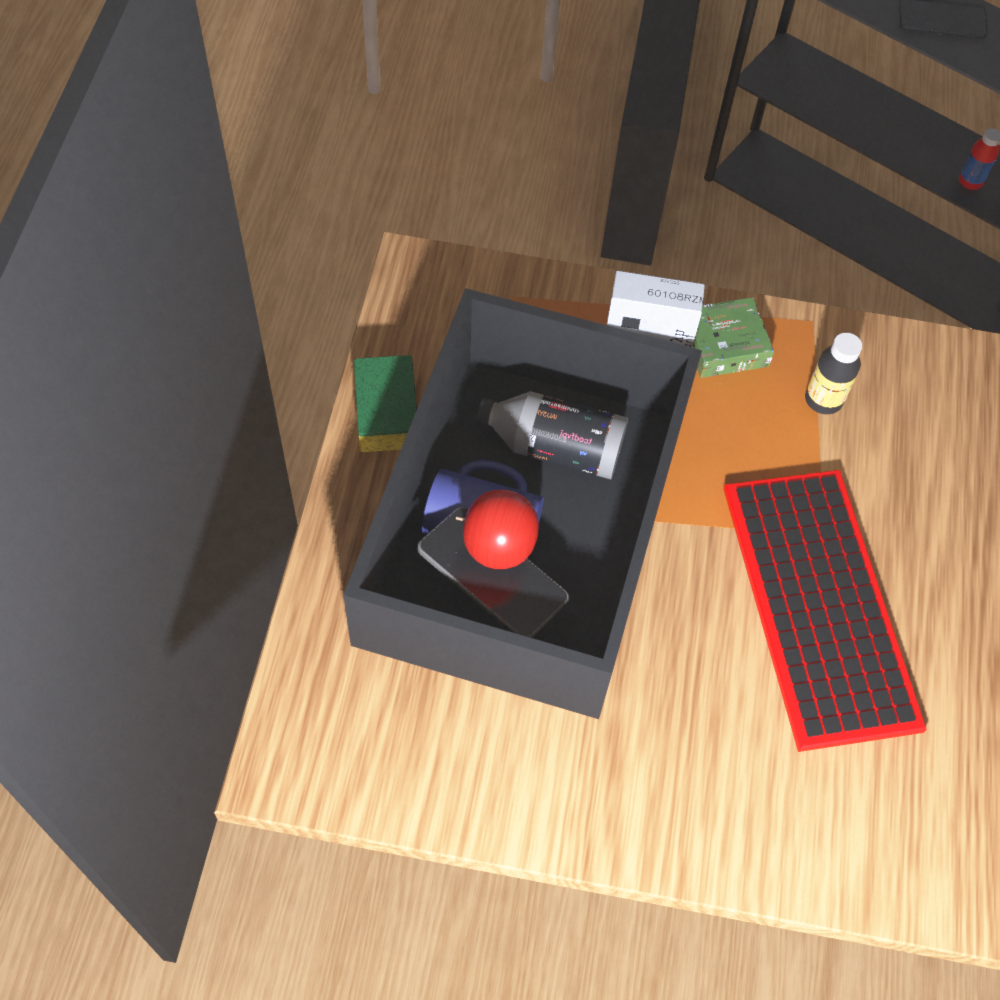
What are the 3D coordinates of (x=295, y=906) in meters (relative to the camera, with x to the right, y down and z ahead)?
(-0.316, 0.628, 2.098)

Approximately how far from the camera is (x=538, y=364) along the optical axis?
150.9 cm

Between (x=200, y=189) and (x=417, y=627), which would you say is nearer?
(x=417, y=627)

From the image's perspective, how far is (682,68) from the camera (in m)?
2.498

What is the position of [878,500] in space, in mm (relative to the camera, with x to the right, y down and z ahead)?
(413, 1, 1480)

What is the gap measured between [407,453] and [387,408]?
13.6 cm

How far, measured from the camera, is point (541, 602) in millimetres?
1323

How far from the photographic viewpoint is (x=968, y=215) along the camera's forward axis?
111.94 inches

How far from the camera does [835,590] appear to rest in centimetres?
140.4

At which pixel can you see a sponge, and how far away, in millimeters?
(384, 401), 1472 millimeters

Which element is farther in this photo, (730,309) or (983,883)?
(730,309)

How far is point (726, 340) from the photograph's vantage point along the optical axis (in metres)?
1.538

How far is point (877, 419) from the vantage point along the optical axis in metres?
1.532

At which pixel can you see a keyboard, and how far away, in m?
(822,612), 1.391 m

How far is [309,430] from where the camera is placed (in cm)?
252.3

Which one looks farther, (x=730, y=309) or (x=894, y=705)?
(x=730, y=309)

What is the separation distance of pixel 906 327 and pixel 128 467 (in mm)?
902

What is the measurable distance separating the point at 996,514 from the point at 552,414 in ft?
1.634

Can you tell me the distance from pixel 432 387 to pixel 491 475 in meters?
0.138
